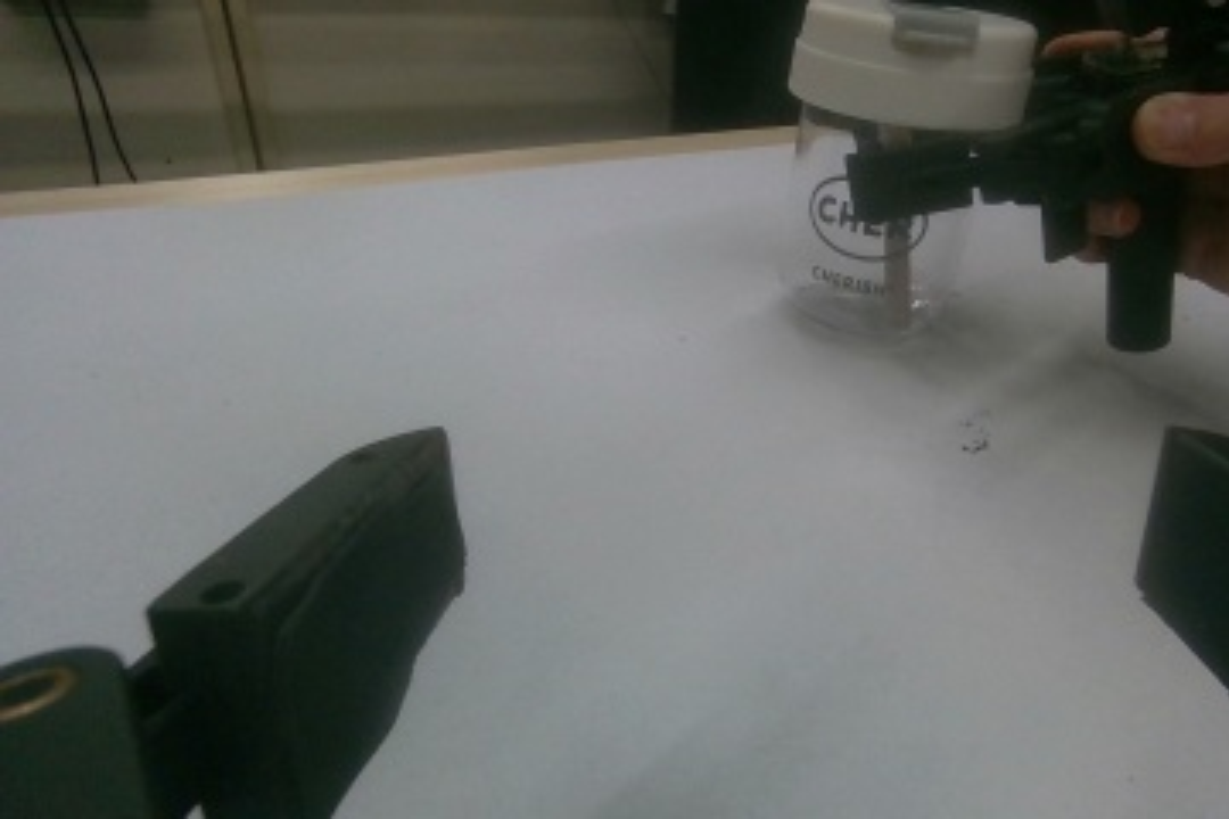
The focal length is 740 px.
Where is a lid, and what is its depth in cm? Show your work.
Position in the image: (916, 63)
Opposite edges: (798, 46), (1028, 79)
Span in pixels = √((1028 − 798)² + (79 − 46)²) = 232 px
Real span ≈ 7.5 cm
Depth = focal length × real span ÷ span in pixels = 740 × 7.5 ÷ 232 = 23.9 cm
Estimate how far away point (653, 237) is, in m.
0.371
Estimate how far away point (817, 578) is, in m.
0.193
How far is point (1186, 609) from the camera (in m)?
0.086
